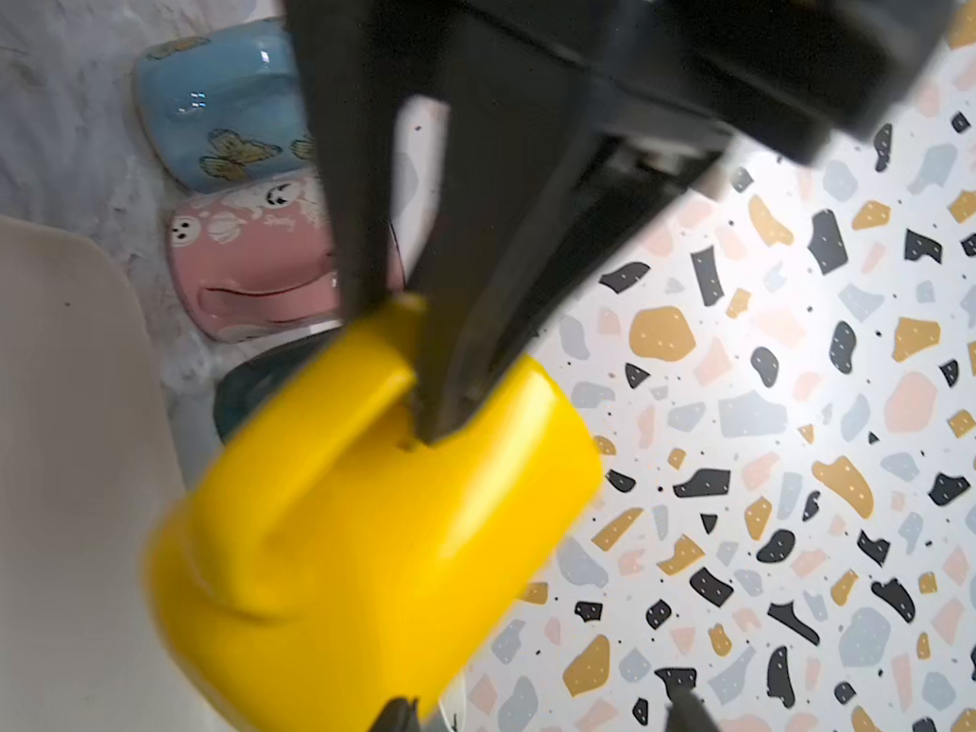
you're the gripper. is the mug less than 7cm from your fingertips? (Y/N)
=> Y
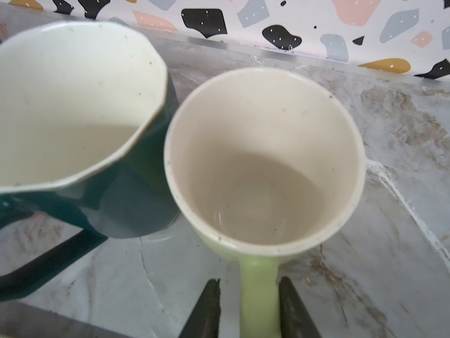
you're the gripper. is the dark green mug located at [50, 105] less than 30cm from your fingertips? (Y/N)
=> Y
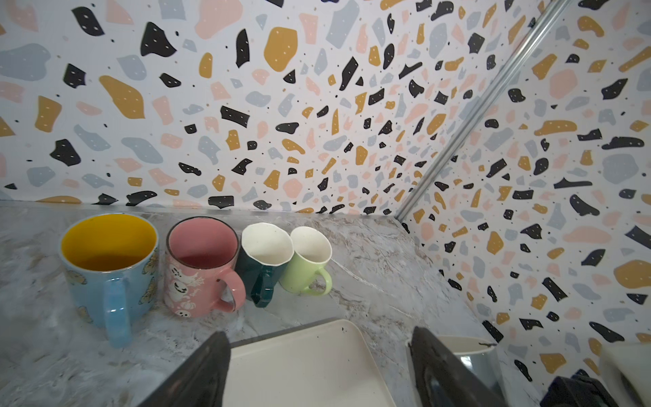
you're the gripper. is the grey mug located at [472, 355] less than 30cm from your fingertips? (Y/N)
=> Y
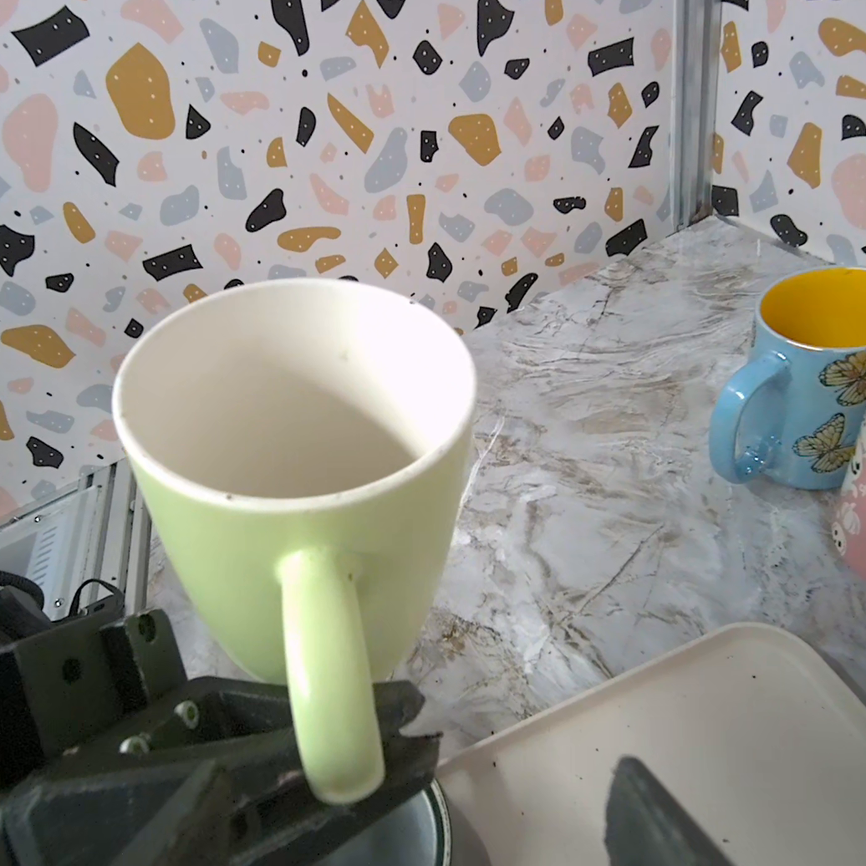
you're the gripper. is the tray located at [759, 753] less than 59cm from your fingertips? (Y/N)
=> Y
